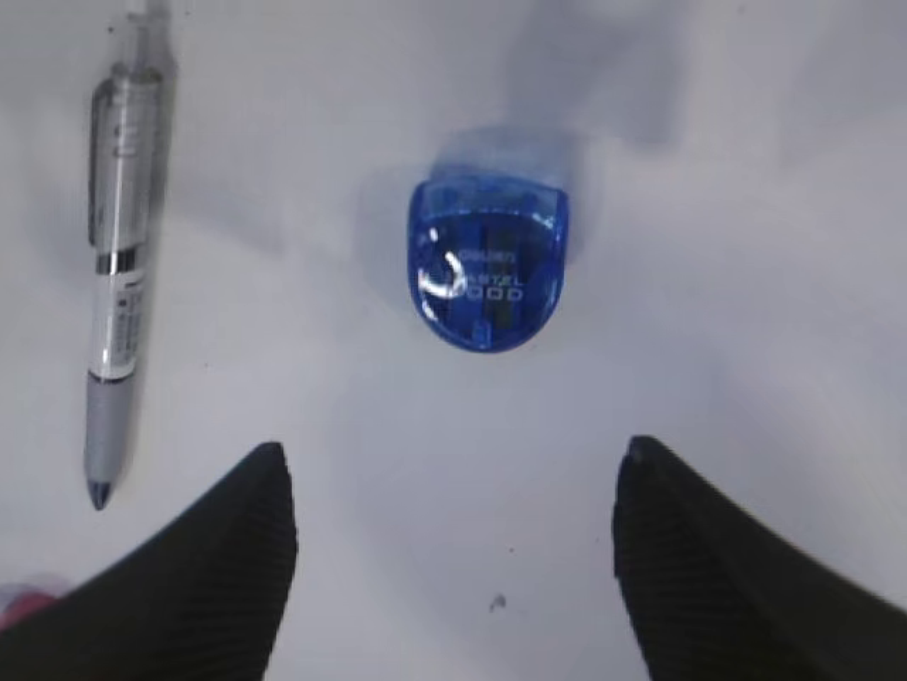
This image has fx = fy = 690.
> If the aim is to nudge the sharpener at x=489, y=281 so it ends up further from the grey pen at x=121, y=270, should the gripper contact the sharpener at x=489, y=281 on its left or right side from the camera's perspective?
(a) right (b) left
b
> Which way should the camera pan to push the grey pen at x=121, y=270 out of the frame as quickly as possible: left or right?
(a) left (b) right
b
